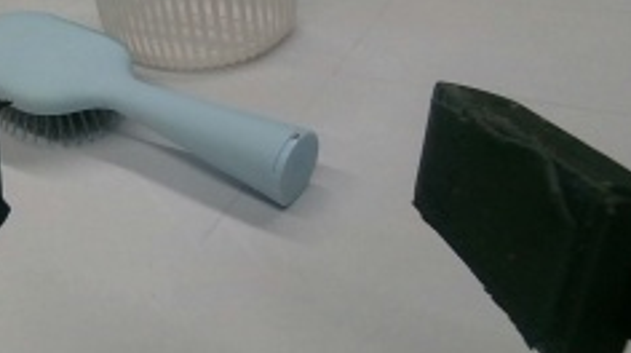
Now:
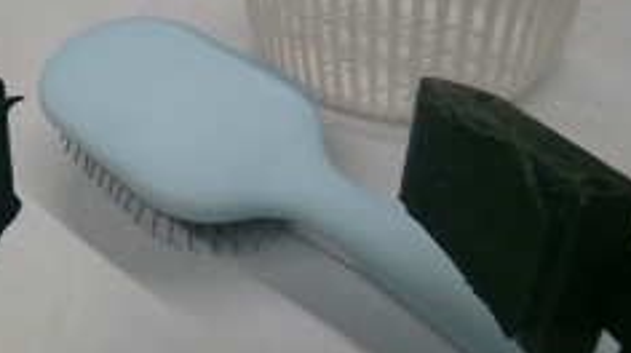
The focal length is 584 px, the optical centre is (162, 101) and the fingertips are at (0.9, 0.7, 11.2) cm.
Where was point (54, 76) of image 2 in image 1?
out of view
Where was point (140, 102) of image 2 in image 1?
[14, 54]
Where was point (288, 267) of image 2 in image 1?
[115, 149]
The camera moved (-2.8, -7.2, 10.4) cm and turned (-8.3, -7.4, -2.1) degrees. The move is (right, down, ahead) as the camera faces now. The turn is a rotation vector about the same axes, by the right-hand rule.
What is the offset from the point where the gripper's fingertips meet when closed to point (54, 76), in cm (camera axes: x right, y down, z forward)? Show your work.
Same point in image 1: out of view, so can't triangulate
Depth ≈ 22.7 cm
Right of the camera = (x - centre x) * depth / focal length = (54 - 162) * 22.7 / 584 = -4.2 cm
Down from the camera = (y - centre y) * depth / focal length = (76 - 101) * 22.7 / 584 = -1.0 cm
Offset = (right, down, depth) - fingertips = (-4.2, -1.0, 22.7) - (0.9, 0.7, 11.2) = (-5.1, -1.7, 11.5) cm
Would the fingertips close on that exact spot? no
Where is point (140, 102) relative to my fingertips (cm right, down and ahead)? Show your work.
Same point in image 1: (14, 54)
Lens distortion: small
Without the rotation = (14, 54) rotated by (8.3, 7.4, 2.1) degrees = (93, -35)
Shift in y = -35 - 102 = -137 px
Pixels from centre = -35 - 101 = -136 px
Depth = (focal length * move down - pixels from centre * move ahead) / shift = (584 * (-7.2) - (-136) * 10.4) / (-137) = (-4204.8 - (-1414.4)) / (-137) = -2790.4 / (-137) = 20.4 cm
Right of the camera = (x - centre x) * depth / focal length = (140 - 162) * 20.4 / 584 = -0.8 cm
Down from the camera = (y - centre y) * depth / focal length = (102 - 101) * 20.4 / 584 = 0.0 cm
Offset = (right, down, depth) - fingertips = (-0.8, 0.0, 20.4) - (0.9, 0.7, 11.2) = (-1.7, -0.7, 9.2) cm
Would the fingertips close on that exact spot? no
